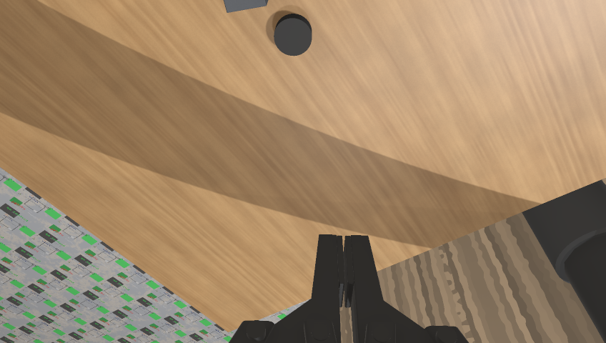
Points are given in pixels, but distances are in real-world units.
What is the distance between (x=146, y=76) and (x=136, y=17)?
4.7 cm

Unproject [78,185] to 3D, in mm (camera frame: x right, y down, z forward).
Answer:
(-219, 14, 409)

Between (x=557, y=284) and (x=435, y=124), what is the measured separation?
1.263ft

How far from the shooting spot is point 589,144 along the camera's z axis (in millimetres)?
365

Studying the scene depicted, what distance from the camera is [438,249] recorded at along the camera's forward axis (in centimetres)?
74.6

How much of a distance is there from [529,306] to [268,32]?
0.53 meters

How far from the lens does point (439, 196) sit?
405 millimetres

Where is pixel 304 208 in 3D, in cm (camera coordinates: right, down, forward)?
(0.1, 3.7, 41.9)

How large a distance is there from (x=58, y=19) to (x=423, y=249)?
0.39 metres

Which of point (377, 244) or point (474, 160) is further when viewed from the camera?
point (377, 244)

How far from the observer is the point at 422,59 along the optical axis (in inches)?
12.72

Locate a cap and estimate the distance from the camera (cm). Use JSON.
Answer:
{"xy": [293, 34], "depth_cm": 30.3}

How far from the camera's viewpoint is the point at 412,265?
2.479 feet

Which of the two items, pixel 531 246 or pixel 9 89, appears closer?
pixel 9 89

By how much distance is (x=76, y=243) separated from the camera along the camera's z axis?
1.59 meters

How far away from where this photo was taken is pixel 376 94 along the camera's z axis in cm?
34.2

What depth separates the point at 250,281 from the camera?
0.49m
